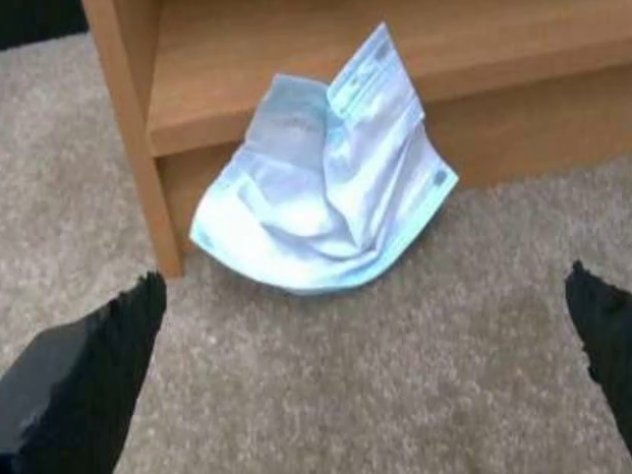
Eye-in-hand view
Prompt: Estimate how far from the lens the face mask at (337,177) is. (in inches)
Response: I'd say 10.5 in.

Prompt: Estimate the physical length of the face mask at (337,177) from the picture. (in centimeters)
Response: Roughly 13.4 cm.

